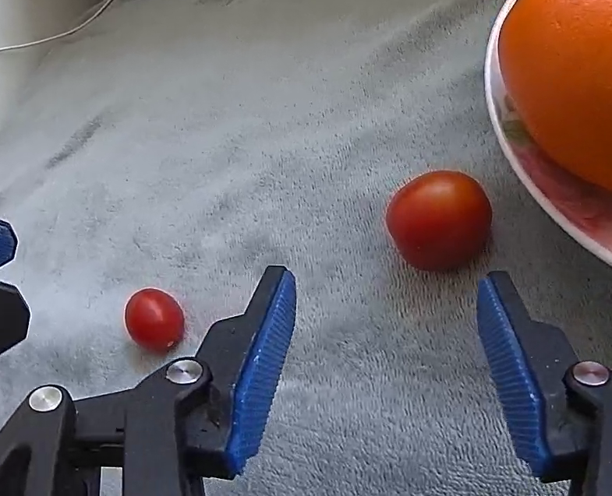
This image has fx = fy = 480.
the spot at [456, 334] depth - 0.140 metres.
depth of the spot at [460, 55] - 0.185 metres.
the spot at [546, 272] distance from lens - 0.134 metres.
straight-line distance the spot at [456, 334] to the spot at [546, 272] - 0.034 metres.
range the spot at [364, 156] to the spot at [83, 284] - 0.153 metres.
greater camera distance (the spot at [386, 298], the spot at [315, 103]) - The spot at [315, 103].
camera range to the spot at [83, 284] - 0.225 metres.
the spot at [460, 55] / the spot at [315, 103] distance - 0.068 metres.
